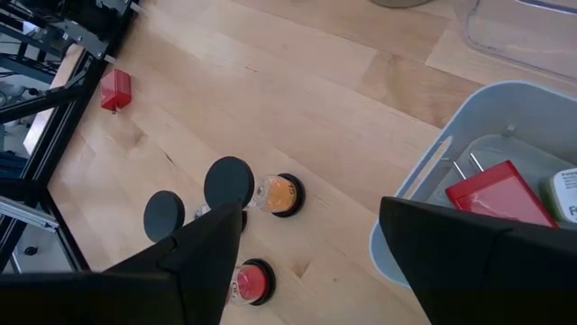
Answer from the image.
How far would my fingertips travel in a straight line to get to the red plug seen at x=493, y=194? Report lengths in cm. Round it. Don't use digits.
sixteen centimetres
